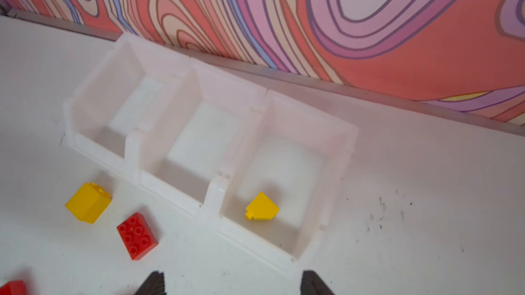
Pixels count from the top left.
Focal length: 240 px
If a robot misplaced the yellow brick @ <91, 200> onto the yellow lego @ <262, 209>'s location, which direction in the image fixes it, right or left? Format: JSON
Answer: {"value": "left"}
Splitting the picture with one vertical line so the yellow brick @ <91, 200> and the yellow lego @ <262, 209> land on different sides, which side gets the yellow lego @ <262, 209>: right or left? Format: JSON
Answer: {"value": "right"}
